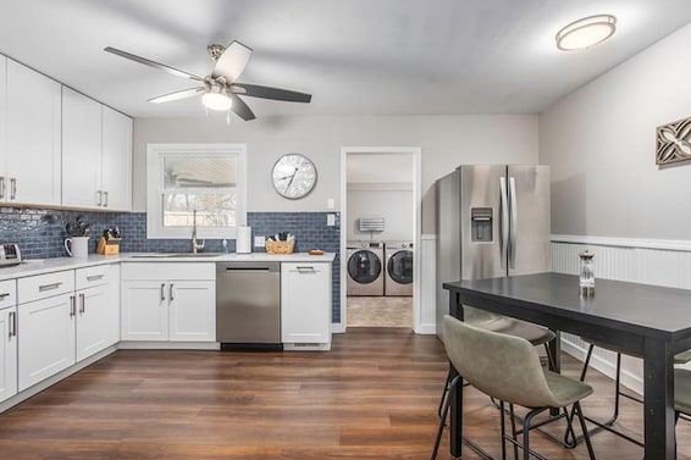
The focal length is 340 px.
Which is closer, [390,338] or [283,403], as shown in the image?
[283,403]

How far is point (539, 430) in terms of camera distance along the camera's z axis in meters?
1.86

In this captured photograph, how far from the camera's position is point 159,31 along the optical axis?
6.78 feet

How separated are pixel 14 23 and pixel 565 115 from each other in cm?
415

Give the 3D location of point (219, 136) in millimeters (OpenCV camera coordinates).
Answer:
(-1370, -1014, 3677)

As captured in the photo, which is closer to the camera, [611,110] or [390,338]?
[611,110]

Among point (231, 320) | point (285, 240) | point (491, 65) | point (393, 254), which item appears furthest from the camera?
point (393, 254)

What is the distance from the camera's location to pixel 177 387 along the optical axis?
2.34 meters

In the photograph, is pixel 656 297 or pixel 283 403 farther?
pixel 283 403

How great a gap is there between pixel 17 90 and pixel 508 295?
3375mm

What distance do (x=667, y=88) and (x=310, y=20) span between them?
2.26 meters

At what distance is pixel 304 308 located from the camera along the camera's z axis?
3.02 metres

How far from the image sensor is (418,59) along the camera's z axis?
2436 mm

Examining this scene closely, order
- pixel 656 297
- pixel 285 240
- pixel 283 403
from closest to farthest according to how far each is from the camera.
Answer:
pixel 656 297 → pixel 283 403 → pixel 285 240

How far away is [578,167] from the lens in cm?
300

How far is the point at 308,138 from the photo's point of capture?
3.67 metres

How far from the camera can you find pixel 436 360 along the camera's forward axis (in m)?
2.85

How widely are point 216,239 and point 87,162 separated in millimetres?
1317

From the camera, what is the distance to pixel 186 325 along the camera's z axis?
9.90 feet

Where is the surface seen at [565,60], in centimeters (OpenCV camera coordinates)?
(158, -122, 248)

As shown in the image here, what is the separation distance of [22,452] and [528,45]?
146 inches

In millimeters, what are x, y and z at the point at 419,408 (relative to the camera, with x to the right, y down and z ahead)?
(454, 1101, 2071)

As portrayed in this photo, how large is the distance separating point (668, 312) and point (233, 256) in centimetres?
295
